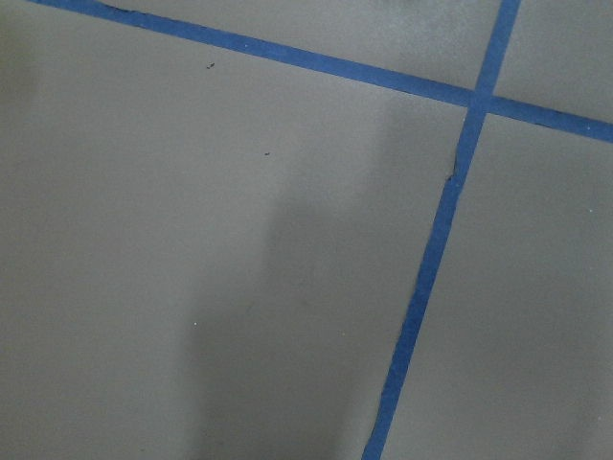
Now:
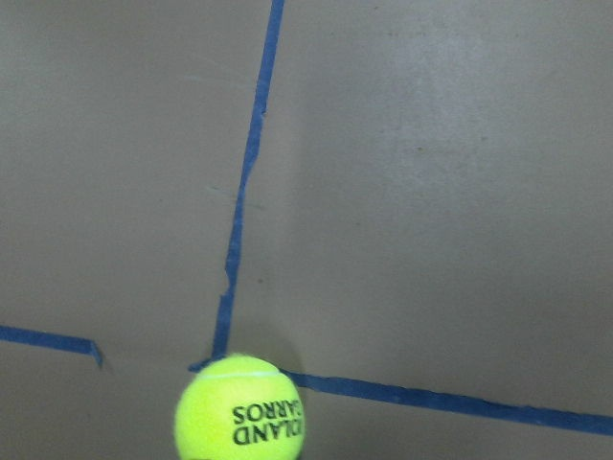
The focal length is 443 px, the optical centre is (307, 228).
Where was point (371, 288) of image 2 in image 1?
out of view
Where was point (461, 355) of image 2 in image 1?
out of view
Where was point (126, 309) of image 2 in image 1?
out of view
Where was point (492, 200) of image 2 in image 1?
out of view
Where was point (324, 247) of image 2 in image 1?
out of view
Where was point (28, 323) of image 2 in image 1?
out of view
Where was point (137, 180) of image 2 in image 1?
out of view
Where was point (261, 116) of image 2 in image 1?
out of view
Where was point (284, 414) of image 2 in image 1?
out of view
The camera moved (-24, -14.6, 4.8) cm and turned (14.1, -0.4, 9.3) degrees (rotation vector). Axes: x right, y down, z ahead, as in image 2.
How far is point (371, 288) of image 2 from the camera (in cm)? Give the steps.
In image 1: out of view, so can't triangulate
Depth by eye ~ 28.4 cm
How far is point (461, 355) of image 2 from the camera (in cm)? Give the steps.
In image 1: out of view, so can't triangulate
Depth by eye ~ 26.6 cm
